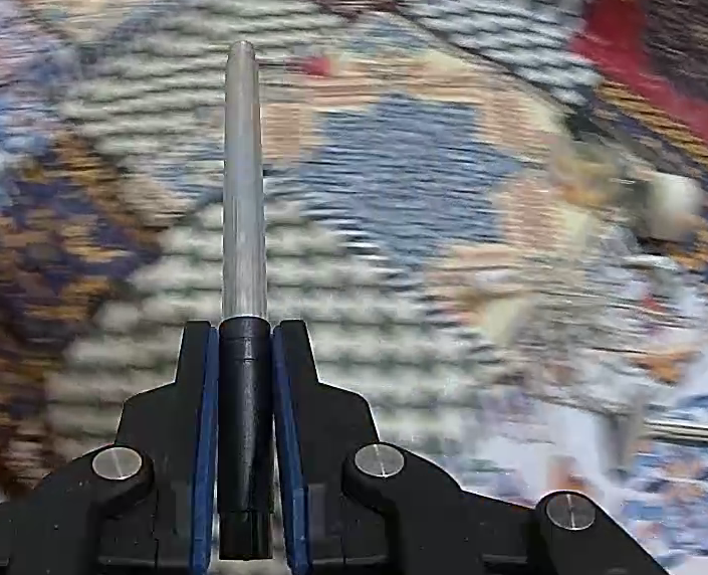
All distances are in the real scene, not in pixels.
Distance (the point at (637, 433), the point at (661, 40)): 29.7 centimeters
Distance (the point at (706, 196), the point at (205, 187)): 29.5 centimeters
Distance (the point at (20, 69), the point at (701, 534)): 47.5 centimeters
